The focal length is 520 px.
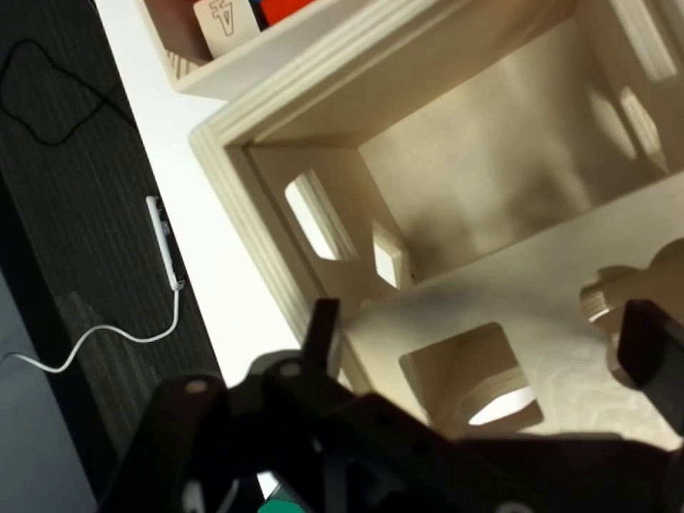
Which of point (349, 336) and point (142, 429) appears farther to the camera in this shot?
point (349, 336)

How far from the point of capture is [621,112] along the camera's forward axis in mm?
234

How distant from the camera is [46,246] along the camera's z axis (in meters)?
1.38

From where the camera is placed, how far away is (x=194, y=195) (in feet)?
1.10

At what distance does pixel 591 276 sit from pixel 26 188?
59.00 inches

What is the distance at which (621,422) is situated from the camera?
0.15 m

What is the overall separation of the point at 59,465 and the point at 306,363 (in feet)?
4.75

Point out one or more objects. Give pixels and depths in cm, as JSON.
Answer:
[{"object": "lid", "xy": [552, 285], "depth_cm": 14.6}]

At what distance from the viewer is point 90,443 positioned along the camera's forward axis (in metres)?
1.38

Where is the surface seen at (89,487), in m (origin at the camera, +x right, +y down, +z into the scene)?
(-0.626, 0.577, 1.354)

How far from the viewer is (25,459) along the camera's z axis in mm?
1253

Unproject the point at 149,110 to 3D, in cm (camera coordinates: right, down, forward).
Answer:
(-11.9, -9.1, 33.4)

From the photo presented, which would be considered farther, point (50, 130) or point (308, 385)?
point (50, 130)

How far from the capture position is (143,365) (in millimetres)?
1342

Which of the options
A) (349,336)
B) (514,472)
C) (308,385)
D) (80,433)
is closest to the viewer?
(514,472)

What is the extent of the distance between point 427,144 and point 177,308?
1100mm

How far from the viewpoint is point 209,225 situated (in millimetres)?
335

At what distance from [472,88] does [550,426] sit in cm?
17.2
